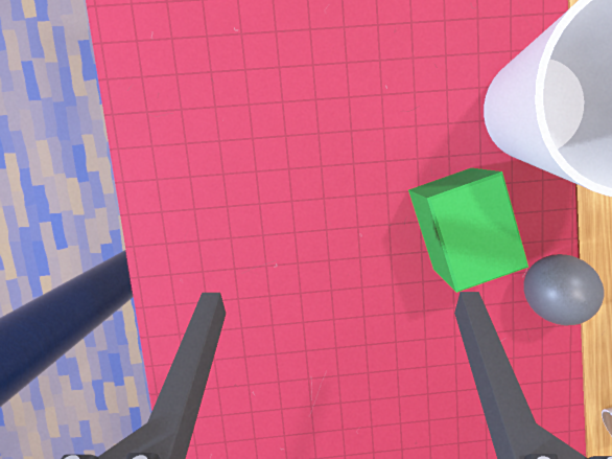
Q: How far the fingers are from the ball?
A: 143 mm
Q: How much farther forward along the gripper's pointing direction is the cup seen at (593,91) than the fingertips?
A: 127 mm
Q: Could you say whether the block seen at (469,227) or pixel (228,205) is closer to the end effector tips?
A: The block seen at (469,227)
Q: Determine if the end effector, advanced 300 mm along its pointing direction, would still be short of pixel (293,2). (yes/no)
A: No
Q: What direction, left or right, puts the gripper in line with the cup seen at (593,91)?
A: Right
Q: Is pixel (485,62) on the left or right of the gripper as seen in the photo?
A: Right
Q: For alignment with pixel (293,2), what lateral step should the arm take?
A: Left: 25 mm
